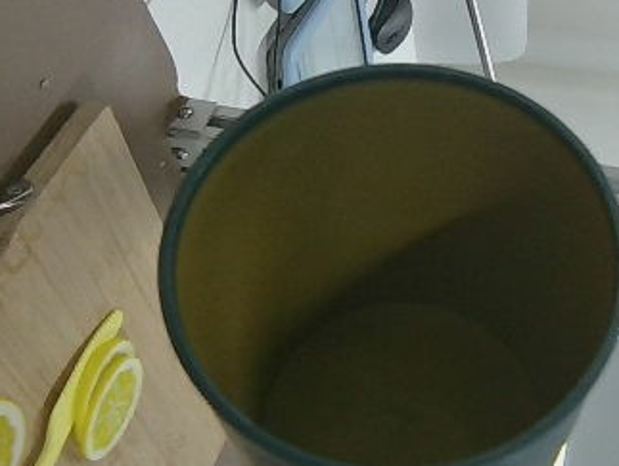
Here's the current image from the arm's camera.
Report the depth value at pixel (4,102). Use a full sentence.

Along the camera's viewing axis, pixel (4,102) is 43.4 centimeters out.

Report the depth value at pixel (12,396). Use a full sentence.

Along the camera's viewing axis, pixel (12,396) is 45.9 centimeters out.

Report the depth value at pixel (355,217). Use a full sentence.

Along the camera's viewing axis, pixel (355,217) is 20.7 centimeters out.

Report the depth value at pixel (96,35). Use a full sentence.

Along the camera's viewing axis, pixel (96,35) is 48.3 centimeters out.

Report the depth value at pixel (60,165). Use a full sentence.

Along the camera's viewing axis, pixel (60,165) is 45.6 centimeters out.

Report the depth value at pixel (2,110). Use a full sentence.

Along the camera's viewing axis, pixel (2,110) is 43.4 centimeters out.

